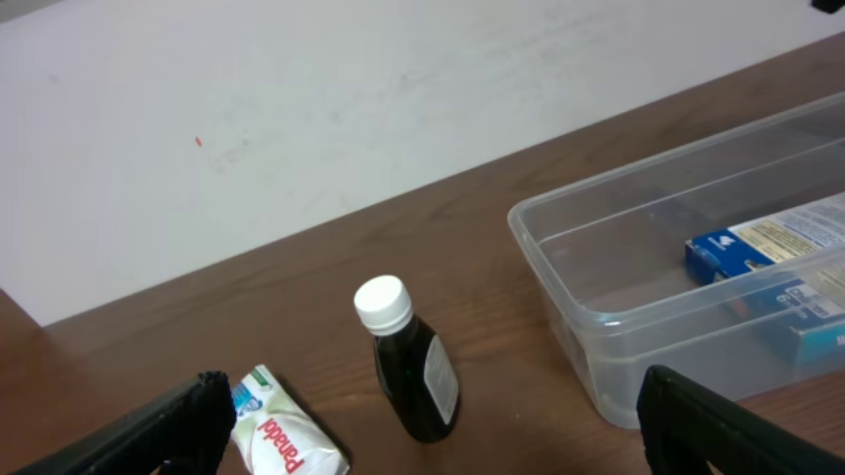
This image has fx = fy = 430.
What lateral direction should the gripper take to approach the white packet?
left
For a robot that picked up the box at 602,231, which way would it carry it to reach the white cap at 383,298, left or right in the frame?
left
To get to the box at 602,231, must the dark bottle move right or left in the picture?
right
